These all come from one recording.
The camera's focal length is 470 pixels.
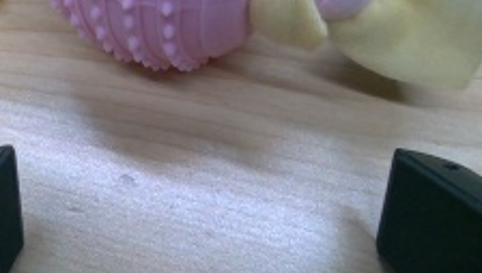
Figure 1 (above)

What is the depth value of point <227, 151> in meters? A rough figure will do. 0.11
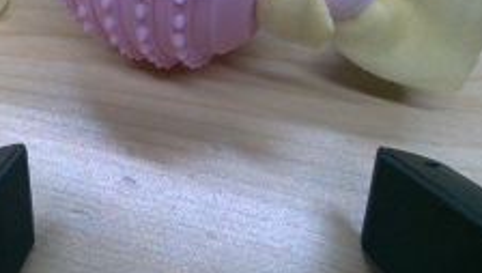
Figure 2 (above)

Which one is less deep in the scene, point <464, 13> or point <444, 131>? point <464, 13>
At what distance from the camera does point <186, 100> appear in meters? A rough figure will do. 0.12
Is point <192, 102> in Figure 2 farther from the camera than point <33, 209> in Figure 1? Yes
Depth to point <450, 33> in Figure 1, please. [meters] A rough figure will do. 0.11
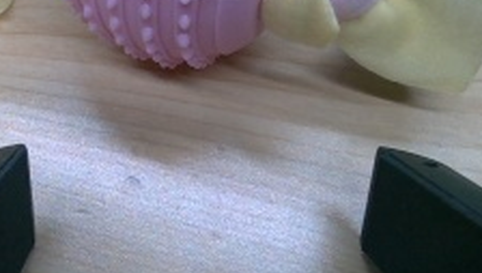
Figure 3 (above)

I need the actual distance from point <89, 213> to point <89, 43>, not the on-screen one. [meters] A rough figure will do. 0.05
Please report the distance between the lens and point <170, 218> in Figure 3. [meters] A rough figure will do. 0.10
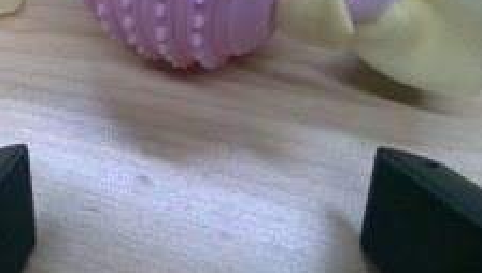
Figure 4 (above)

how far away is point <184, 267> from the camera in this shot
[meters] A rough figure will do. 0.10
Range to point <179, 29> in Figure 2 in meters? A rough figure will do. 0.10
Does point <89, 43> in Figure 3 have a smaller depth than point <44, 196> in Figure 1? No
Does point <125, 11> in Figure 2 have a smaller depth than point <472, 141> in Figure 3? Yes
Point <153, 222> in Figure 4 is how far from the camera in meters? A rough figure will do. 0.10
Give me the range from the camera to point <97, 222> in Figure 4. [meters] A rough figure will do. 0.10
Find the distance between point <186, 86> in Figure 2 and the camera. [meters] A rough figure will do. 0.12
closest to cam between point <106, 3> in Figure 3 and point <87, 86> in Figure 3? point <106, 3> in Figure 3
